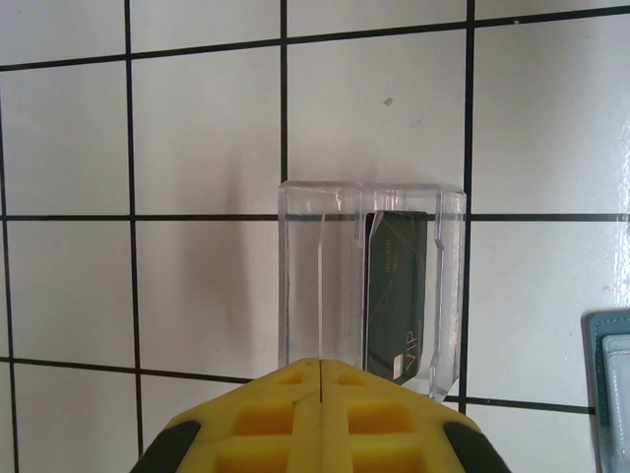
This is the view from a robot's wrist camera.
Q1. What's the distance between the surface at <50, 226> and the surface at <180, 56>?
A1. Approx. 0.14 m.

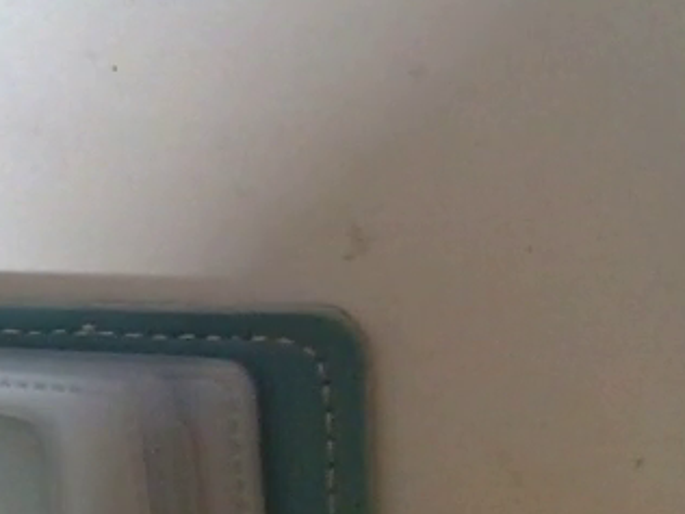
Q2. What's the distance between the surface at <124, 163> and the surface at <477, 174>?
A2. Approx. 0.03 m.

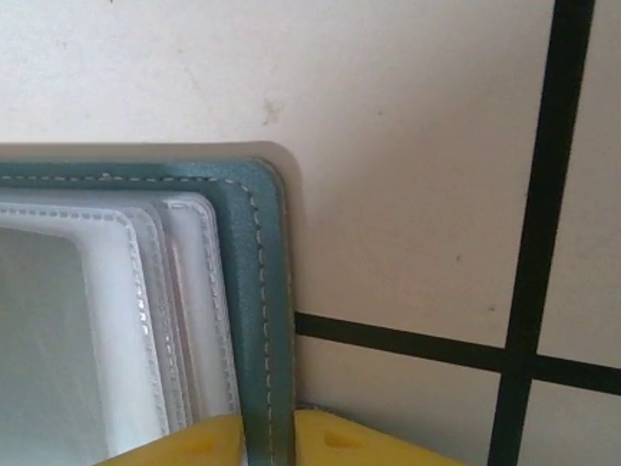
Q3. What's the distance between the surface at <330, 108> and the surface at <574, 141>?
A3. Approx. 0.03 m.

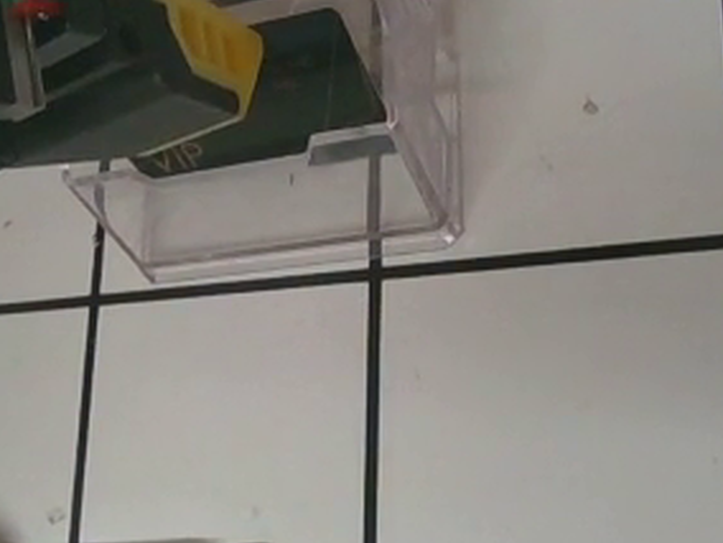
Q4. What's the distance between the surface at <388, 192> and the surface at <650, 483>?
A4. Approx. 0.11 m.

